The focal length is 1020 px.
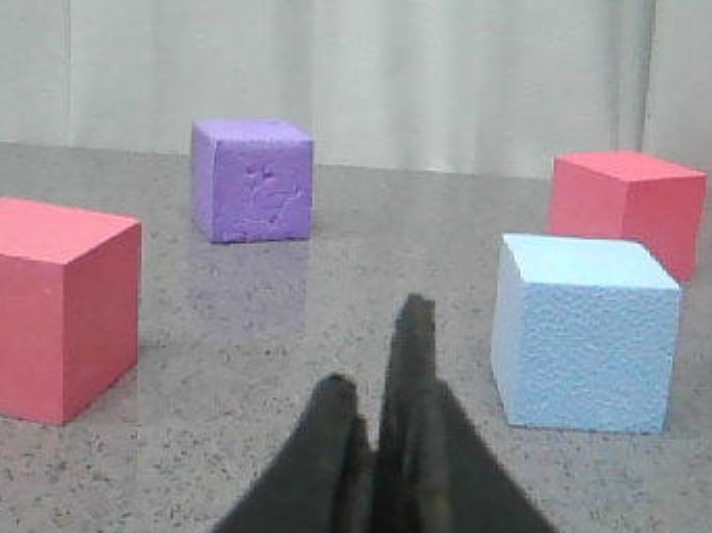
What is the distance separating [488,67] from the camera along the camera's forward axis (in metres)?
0.770

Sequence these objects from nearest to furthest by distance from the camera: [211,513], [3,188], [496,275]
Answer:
[211,513]
[496,275]
[3,188]

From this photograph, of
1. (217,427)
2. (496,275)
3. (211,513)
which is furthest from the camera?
(496,275)

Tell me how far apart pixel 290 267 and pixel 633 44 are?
0.368 meters

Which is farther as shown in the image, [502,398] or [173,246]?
[173,246]

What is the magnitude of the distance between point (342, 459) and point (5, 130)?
74.2 centimetres

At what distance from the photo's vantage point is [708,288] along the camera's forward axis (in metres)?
0.563

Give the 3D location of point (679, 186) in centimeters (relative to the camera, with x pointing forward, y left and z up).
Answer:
(54.5, -17.5, 4.3)

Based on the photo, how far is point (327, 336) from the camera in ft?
1.518

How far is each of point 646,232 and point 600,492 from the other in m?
0.231

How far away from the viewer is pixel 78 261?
36.0cm

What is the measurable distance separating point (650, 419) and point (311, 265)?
226 mm

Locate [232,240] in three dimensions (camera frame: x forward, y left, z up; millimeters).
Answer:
(583, 70, 15)

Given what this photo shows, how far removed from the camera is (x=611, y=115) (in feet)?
2.561

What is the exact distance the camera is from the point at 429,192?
0.726 metres

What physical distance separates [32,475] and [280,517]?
0.270 m

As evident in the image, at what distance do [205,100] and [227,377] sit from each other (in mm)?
408

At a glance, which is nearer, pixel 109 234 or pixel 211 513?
pixel 211 513

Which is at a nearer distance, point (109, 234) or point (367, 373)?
point (109, 234)

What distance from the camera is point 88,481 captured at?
33.4cm

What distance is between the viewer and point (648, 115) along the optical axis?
772mm

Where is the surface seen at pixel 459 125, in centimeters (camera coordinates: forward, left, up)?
(78.4, -8.0, 10.9)

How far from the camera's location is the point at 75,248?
0.366m
